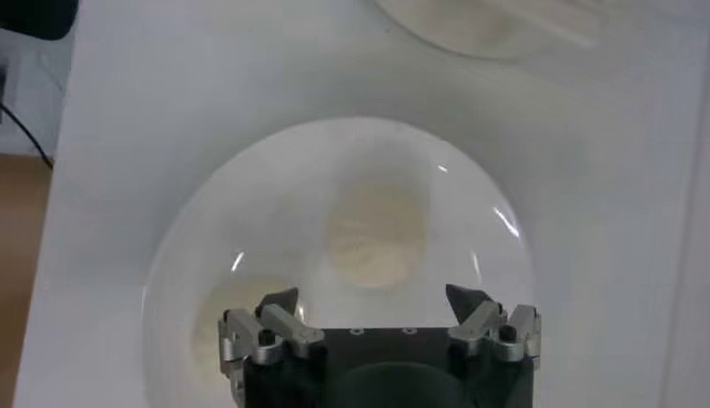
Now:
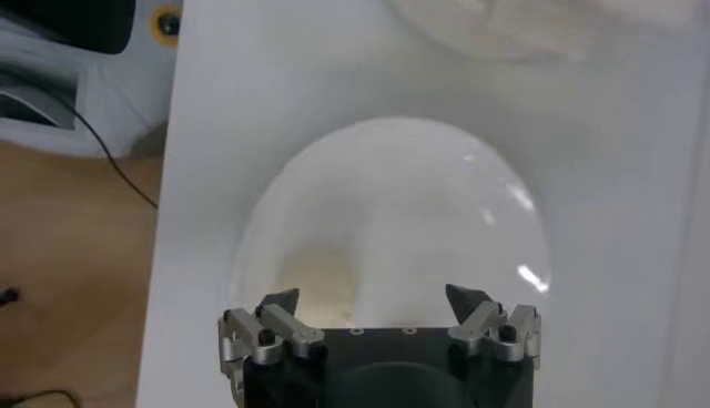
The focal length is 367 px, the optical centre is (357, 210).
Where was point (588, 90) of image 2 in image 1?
[577, 97]
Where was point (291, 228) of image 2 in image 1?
[217, 254]
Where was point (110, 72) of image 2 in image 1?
[47, 62]
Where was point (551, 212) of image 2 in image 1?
[535, 236]
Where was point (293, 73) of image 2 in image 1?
[226, 61]
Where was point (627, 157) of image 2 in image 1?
[618, 175]
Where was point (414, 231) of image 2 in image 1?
[373, 258]
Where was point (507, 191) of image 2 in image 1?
[484, 212]
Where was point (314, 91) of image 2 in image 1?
[252, 84]
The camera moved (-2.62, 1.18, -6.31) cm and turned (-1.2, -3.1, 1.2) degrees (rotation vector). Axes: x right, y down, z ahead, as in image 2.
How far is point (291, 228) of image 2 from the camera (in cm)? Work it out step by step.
In image 1: (217, 254)
Lens distortion: small
Without the rotation = (217, 254) rotated by (1.2, 3.1, -1.2) degrees = (240, 248)
Parallax in x = 240 − 291 = -51 px
Pixels from centre = 240 − 357 = -117 px
Depth = (focal length × move right − pixels from centre × move ahead) ÷ parallax = (367 × (-2.62) − (-117) × (-6.31)) ÷ (-51) = (-961.54 − 738.27) ÷ (-51) = -1699.81 ÷ (-51) = 33.3 cm
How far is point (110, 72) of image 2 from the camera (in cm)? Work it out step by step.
In image 1: (47, 62)
Lens distortion: small
Without the rotation = (47, 62) rotated by (1.2, 3.1, -1.2) degrees = (74, 66)
Parallax in x = 74 − 110 = -36 px
Pixels from centre = 74 − 357 = -283 px
Depth = (focal length × move right − pixels from centre × move ahead) ÷ parallax = (367 × (-2.62) − (-283) × (-6.31)) ÷ (-36) = (-961.54 − 1785.73) ÷ (-36) = -2747.27 ÷ (-36) = 76.3 cm
